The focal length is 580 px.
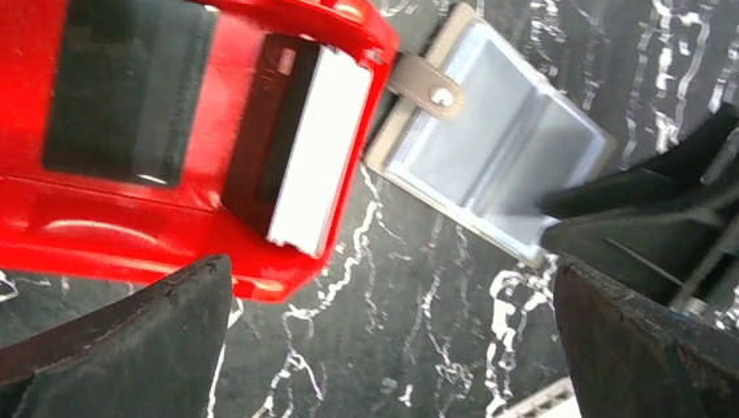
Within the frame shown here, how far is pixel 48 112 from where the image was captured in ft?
0.804

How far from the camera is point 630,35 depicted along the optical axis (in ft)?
1.220

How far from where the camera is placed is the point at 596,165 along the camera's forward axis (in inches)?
15.44

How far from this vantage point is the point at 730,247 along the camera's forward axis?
27.5 cm

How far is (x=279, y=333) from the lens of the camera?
1.071 ft

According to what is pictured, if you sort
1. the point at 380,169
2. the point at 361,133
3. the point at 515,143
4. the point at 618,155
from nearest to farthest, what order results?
the point at 361,133 < the point at 380,169 < the point at 515,143 < the point at 618,155

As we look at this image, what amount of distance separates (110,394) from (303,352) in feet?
0.828

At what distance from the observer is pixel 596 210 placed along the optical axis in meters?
0.349

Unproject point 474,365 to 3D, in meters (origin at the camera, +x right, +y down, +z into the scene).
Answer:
(0.074, 0.110, 0.401)

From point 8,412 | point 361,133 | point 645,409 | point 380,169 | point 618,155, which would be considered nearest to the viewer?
point 8,412

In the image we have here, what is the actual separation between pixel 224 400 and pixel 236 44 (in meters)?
0.192

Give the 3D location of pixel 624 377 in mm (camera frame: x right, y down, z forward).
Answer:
(46, 31, 102)

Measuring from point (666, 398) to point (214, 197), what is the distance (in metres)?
0.236

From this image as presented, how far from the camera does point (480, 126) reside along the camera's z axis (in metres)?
0.328

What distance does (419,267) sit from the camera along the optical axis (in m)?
0.355

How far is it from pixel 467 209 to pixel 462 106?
0.062 meters

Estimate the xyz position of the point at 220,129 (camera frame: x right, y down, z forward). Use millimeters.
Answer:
(-70, -38, 277)

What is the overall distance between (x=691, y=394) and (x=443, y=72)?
0.253 meters

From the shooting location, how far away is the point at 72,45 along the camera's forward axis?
0.794ft

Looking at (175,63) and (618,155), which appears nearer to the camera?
(175,63)

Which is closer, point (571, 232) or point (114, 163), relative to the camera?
point (114, 163)

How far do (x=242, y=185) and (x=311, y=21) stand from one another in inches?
3.60

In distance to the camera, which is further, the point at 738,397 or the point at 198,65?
the point at 198,65
